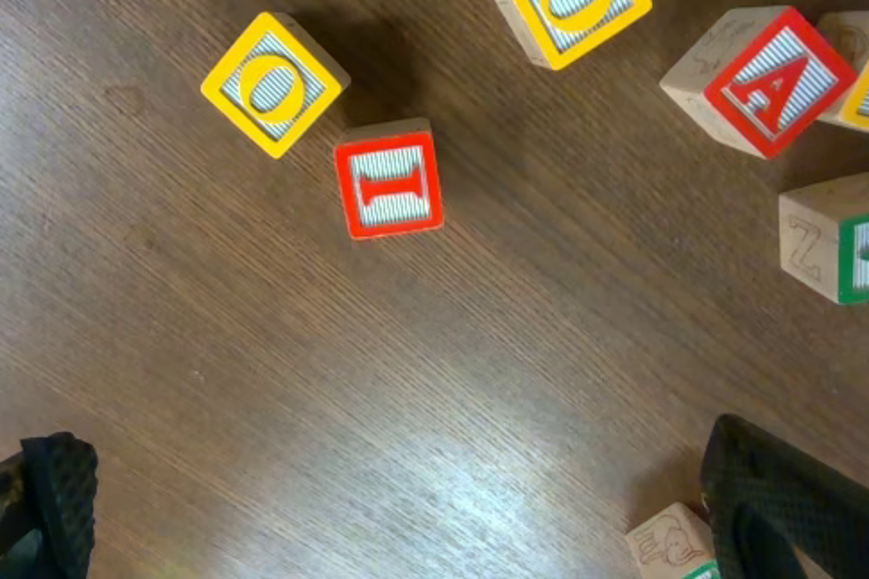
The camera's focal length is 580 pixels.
Q1. What three-part shift, in the hand's frame, reaches the red-lettered cube near (386,151)?
A1. You'd move 0.2 centimeters right, 2.5 centimeters up and 9.7 centimeters forward.

